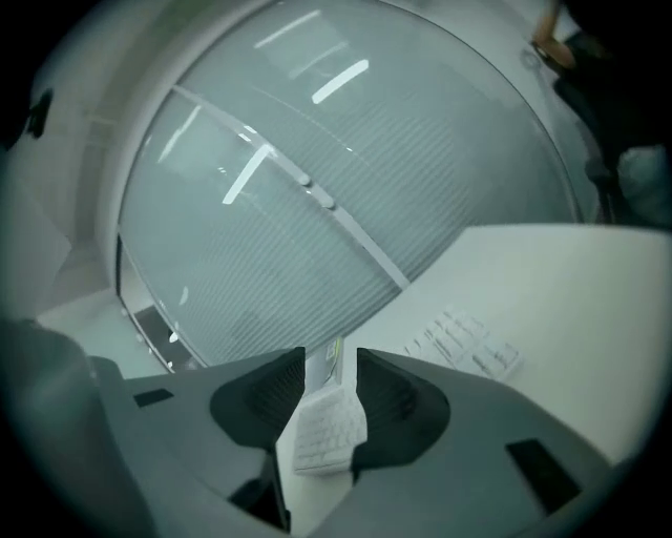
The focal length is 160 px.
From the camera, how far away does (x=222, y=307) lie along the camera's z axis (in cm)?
52.5

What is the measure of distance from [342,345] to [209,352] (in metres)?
0.671

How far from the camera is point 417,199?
1.233 ft

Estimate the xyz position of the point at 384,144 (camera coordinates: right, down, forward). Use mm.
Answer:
(130, -331, 354)

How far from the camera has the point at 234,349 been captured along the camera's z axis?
0.560 meters

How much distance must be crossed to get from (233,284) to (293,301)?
0.754 ft

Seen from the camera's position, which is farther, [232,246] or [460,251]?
[232,246]

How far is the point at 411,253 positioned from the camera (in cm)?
41.3

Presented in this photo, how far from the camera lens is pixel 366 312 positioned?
470mm

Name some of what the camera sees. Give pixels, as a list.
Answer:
- keyboard [464,343]

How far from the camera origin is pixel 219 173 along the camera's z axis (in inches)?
16.74

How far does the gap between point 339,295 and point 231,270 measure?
0.381 metres

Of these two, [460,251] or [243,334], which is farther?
[243,334]

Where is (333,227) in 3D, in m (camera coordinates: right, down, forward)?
(-0.009, -0.111, 0.431)

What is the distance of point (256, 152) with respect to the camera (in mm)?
400

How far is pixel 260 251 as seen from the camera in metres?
0.468

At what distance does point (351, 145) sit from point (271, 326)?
0.620 meters
